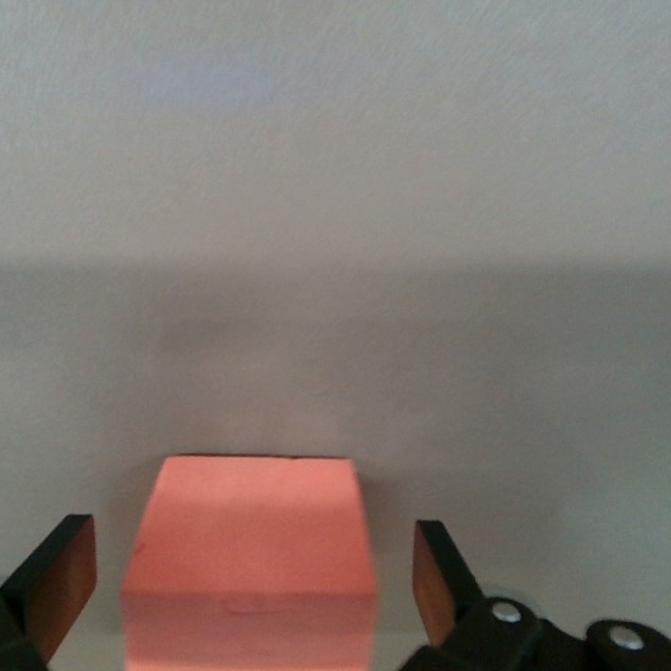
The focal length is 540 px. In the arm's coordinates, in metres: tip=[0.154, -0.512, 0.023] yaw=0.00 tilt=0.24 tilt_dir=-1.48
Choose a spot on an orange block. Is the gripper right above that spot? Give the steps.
Orange block: at (252, 559)
Where the gripper would land: (255, 546)
Gap right in the picture ≈ 0.001 m
Gap up in the picture ≈ 0.012 m, after correcting for the viewing angle (in raw pixels, the point is below the landing spot)
Picture right, in the arm's axes = (cos(yaw), sin(yaw)) = (cos(0.00), sin(0.00)) = (1.000, 0.000)
Picture up, in the arm's axes = (-sin(yaw), cos(yaw)) = (0.000, 1.000)
Move = gap right · picture right + gap up · picture up = 0.001 · (1.000, 0.000) + 0.012 · (0.000, 1.000) = (0.001, 0.012) m
Target = tip + move = (0.154, -0.512) + (0.001, 0.012) = (0.155, -0.500) m
Distance to move = √(0.001² + 0.012²) = 0.012 m
Lined up (within 0.02 m)? 0.012 < 0.02, so yes
